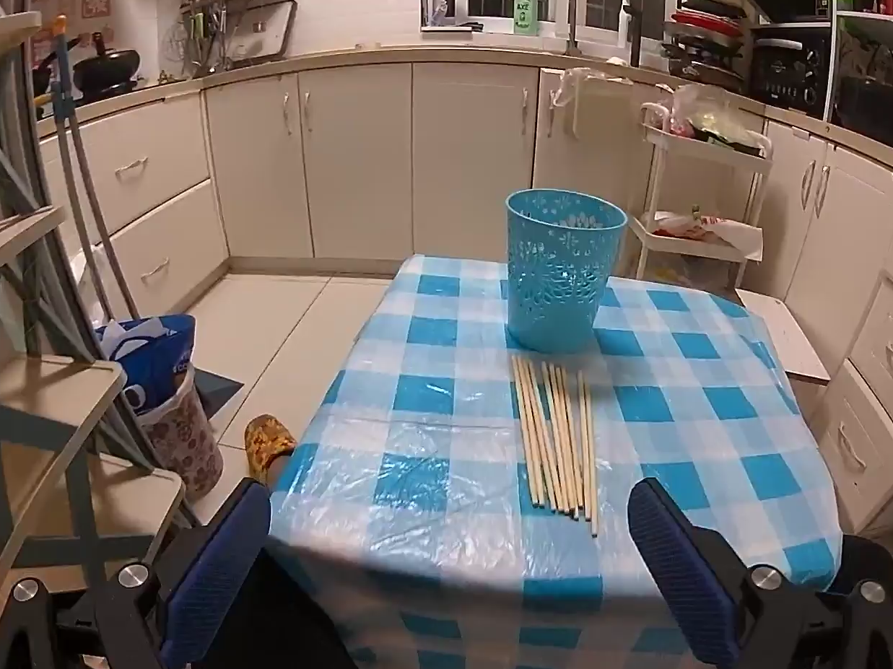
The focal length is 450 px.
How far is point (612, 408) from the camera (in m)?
0.428
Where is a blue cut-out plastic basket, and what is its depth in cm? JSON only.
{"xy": [564, 234], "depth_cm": 40.4}
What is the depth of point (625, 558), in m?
0.287
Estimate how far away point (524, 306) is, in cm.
48.1
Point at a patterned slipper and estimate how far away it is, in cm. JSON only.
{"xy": [267, 440], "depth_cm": 80.7}
